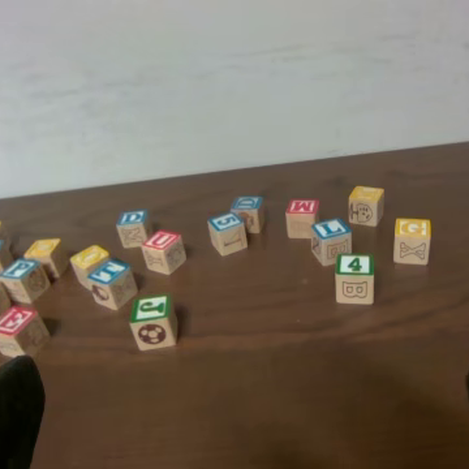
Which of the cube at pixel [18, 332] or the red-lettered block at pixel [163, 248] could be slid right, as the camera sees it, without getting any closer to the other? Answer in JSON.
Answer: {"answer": "the red-lettered block"}
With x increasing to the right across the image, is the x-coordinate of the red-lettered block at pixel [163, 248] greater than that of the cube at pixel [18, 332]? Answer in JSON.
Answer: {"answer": "yes"}
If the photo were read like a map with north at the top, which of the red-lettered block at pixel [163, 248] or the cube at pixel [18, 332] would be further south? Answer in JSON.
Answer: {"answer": "the cube"}
